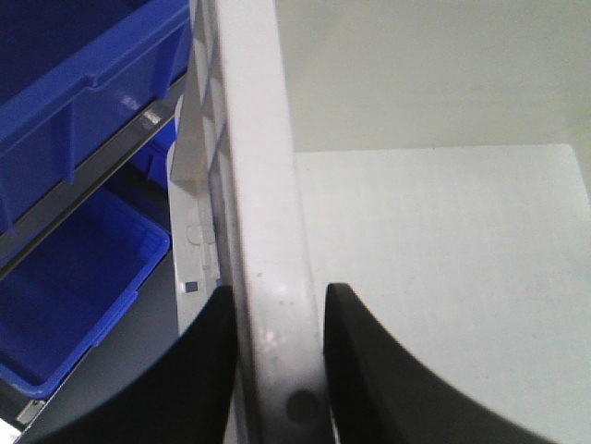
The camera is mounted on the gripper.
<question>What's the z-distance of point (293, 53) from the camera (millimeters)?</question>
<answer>216 millimeters</answer>
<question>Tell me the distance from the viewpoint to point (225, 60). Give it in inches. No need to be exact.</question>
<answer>4 inches</answer>
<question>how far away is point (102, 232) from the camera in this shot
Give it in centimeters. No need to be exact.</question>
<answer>117 centimeters</answer>
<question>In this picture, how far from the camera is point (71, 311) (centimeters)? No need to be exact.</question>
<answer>106 centimeters</answer>
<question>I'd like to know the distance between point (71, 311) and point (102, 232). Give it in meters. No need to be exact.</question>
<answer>0.21 meters</answer>
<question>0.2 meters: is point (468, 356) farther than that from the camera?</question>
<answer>yes</answer>
